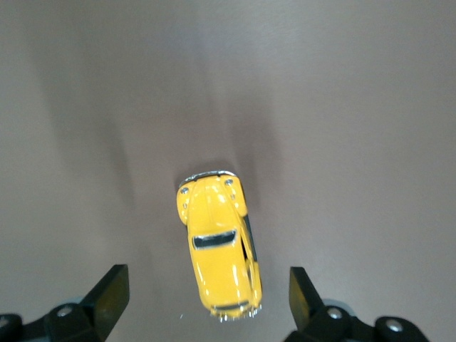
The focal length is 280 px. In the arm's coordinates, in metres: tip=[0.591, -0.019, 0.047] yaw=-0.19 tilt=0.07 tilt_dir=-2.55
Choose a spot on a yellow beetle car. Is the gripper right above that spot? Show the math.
Yellow beetle car: at (219, 246)
Spot straight below the gripper: (213, 263)
Gap right in the picture ≈ 0.004 m
Gap up in the picture ≈ 0.011 m
Picture right, in the arm's axes = (cos(yaw), sin(yaw)) = (cos(-0.19), sin(-0.19)) = (0.982, -0.189)
Picture up, in the arm's axes = (-sin(yaw), cos(yaw)) = (0.189, 0.982)
Move = gap right * picture right + gap up * picture up = 0.004 * (0.982, -0.189) + 0.011 * (0.189, 0.982) = (0.006, 0.010) m
Goal = tip + move = (0.591, -0.019) + (0.006, 0.010) = (0.597, -0.009) m
Length of the move = sqrt(0.006^2 + 0.010^2) = 0.012 m
Lined up (within 0.02 m)? 0.012 < 0.02, so yes
